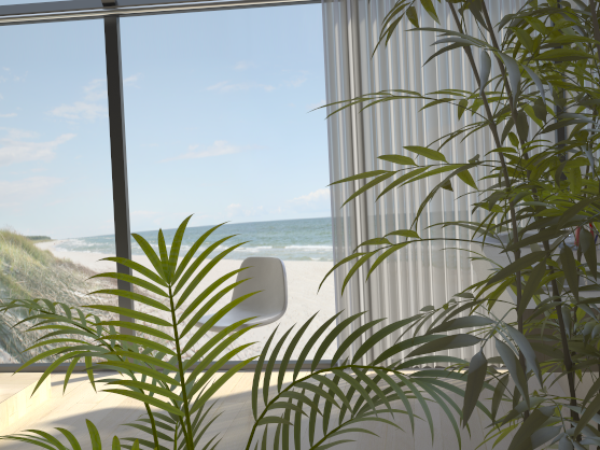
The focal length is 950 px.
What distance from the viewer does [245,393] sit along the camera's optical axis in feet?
16.2

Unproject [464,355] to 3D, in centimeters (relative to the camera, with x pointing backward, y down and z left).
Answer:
(-522, 70, -89)

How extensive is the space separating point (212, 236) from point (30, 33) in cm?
436

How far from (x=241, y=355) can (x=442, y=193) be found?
11158 millimetres

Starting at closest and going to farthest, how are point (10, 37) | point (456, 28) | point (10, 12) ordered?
point (456, 28), point (10, 12), point (10, 37)

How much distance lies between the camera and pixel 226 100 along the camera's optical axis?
15562 mm

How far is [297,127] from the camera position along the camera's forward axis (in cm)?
1559

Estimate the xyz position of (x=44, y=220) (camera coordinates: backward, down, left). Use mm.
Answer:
(-15062, -78, 4068)

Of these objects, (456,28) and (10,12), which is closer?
(456,28)

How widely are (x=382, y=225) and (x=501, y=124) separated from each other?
2.70 ft

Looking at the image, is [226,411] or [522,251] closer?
[522,251]

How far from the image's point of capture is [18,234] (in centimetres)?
1489

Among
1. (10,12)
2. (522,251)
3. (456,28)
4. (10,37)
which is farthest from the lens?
(10,37)

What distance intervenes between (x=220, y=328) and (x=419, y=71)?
1.71 m

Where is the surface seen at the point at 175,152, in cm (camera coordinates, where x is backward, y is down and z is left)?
(-1555, -120, 205)

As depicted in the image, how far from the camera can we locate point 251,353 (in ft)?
52.2

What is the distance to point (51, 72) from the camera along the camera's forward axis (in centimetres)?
1495

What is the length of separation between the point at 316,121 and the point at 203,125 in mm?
1858

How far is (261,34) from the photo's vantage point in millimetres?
15481

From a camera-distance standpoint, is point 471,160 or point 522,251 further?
point 522,251

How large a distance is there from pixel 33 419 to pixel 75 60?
446 inches

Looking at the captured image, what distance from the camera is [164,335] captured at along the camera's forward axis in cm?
149

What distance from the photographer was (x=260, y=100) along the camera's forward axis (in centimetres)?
1557
